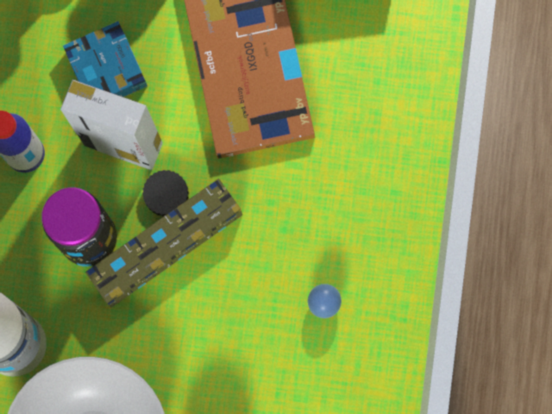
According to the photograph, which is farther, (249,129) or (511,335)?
(511,335)

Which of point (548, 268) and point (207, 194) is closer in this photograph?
point (207, 194)

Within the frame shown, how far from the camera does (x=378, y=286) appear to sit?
2.02 m

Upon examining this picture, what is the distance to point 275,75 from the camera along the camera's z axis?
206.2cm

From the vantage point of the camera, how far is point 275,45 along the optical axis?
207.0 cm

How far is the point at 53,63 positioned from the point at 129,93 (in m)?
0.10

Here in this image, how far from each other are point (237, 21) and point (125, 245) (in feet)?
1.01

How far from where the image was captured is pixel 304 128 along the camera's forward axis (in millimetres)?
2047

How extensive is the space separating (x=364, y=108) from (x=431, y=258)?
20.0 centimetres

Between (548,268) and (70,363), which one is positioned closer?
(70,363)

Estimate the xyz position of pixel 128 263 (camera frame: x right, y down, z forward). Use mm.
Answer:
(-173, 66, 2004)

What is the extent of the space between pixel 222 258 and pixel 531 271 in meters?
1.02

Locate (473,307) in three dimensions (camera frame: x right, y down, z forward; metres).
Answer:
(0.337, 0.171, 2.916)

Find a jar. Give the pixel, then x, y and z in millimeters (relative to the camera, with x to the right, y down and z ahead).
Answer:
(78, 226), at (-220, 22, 1917)

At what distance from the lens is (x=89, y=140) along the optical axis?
2.02 meters

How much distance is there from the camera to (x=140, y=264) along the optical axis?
78.86 inches

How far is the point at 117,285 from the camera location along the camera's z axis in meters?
2.00

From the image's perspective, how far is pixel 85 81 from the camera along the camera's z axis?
6.770ft
